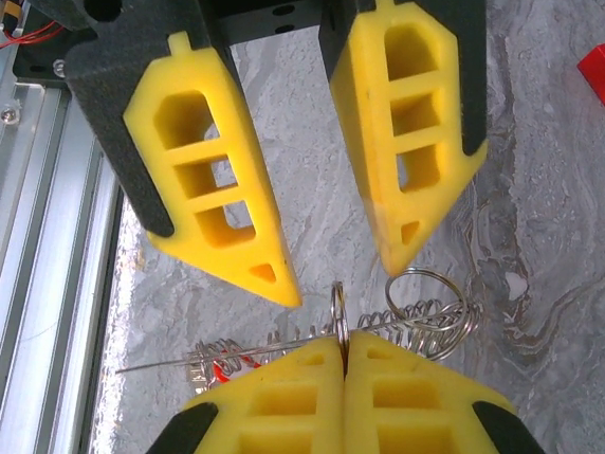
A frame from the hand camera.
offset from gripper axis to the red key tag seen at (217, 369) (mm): left 79 / down 138
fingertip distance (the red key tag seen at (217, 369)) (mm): 200
